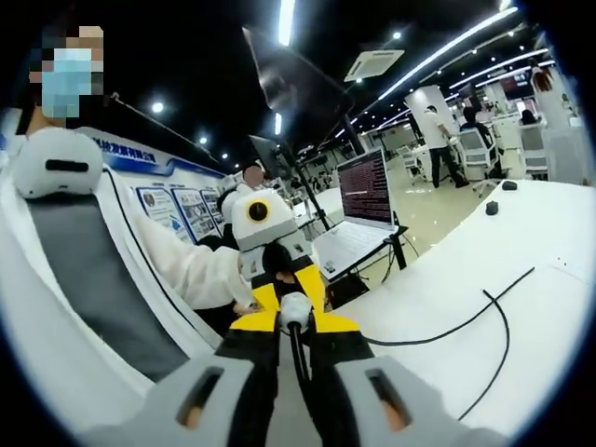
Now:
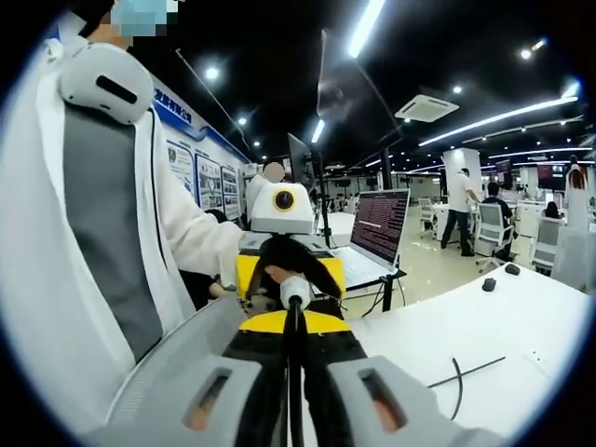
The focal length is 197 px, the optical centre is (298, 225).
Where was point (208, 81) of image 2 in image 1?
[158, 115]
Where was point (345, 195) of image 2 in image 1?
[327, 171]
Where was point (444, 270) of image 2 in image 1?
[446, 208]
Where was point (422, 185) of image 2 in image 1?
[395, 135]
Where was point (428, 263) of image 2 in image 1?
[428, 205]
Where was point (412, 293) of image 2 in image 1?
[421, 241]
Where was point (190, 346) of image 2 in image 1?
hidden
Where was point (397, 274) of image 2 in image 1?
[399, 231]
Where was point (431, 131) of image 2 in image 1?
[386, 83]
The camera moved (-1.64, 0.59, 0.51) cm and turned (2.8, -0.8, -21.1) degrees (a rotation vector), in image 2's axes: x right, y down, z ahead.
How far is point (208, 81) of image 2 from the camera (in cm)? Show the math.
In image 1: (158, 115)
Lens distortion: too large to triangulate
Depth ≈ 210.6 cm
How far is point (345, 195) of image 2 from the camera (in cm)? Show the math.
In image 1: (327, 171)
Lens distortion: small
With the camera's turn undone = (327, 171) rotated by (-2.8, 0.8, 21.1) degrees = (345, 195)
Parallax in x = 345 − 345 = 0 px, too small to triangulate
Depth ≈ 483.0 cm
